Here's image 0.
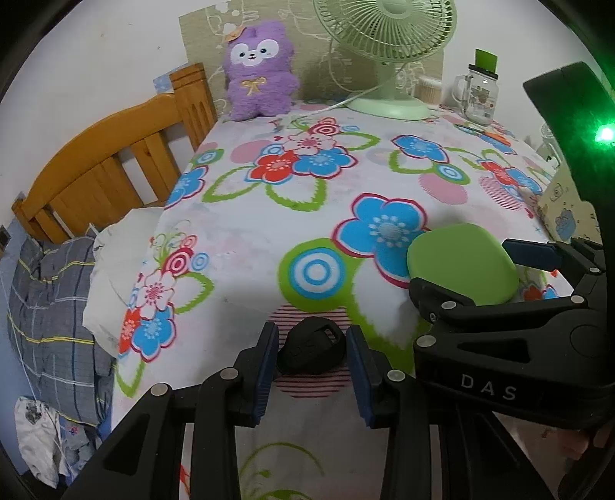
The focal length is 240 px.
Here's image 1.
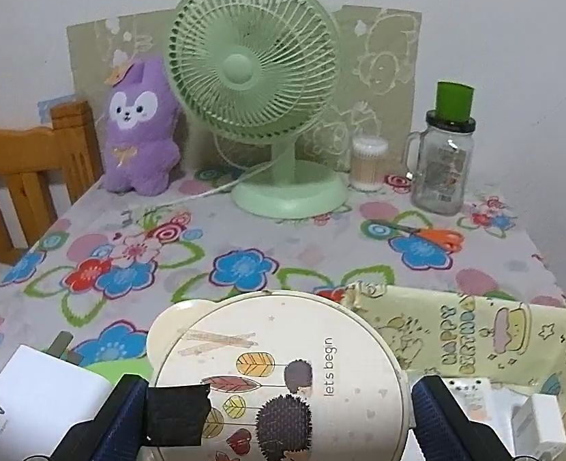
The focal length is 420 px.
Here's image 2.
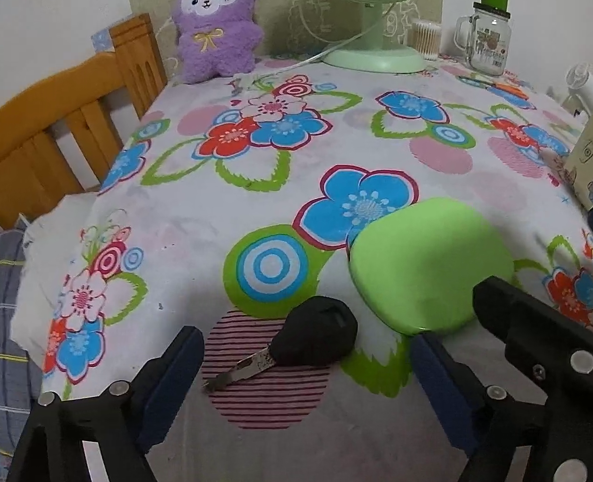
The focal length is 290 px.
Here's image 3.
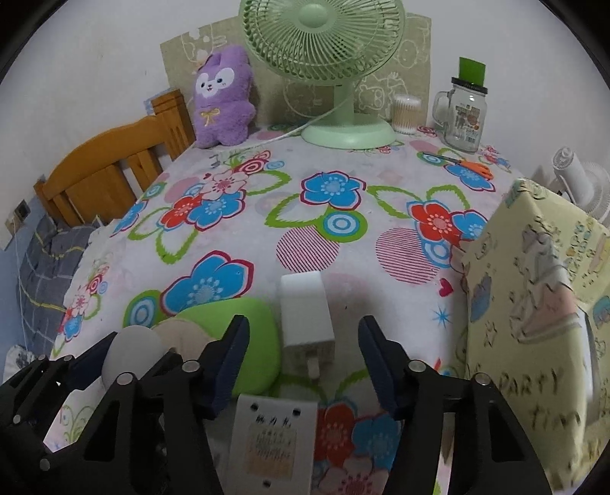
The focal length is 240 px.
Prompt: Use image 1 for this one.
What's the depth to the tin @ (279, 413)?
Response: Estimated at 10.4 cm.

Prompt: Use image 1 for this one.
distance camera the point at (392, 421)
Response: 10.2 cm, roughly.

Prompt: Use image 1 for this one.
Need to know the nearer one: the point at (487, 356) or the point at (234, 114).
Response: the point at (487, 356)

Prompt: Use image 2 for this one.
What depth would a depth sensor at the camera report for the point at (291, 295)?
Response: 13.6 cm from the camera.

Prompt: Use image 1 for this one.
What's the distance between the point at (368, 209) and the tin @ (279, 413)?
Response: 51.5 cm or so.

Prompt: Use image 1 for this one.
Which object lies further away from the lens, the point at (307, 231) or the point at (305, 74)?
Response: It's the point at (307, 231).

